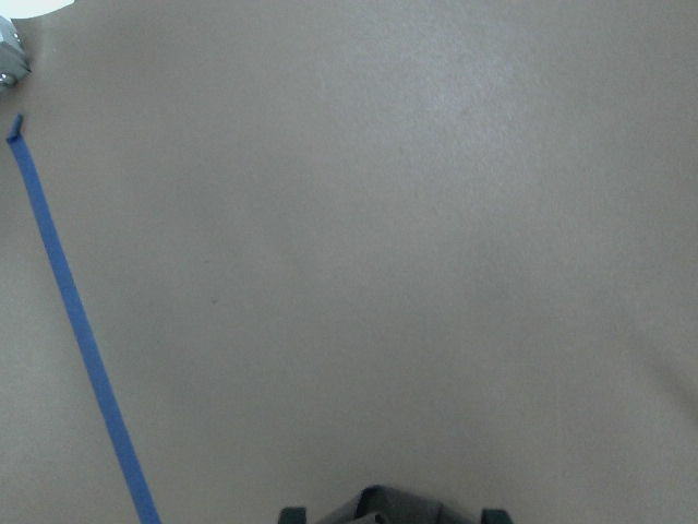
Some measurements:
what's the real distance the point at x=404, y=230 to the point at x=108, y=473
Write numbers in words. Nineteen centimetres
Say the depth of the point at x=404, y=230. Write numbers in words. Twenty-four centimetres
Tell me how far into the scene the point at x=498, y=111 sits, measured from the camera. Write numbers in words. Twenty-four centimetres
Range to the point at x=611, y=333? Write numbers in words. Twenty-one centimetres
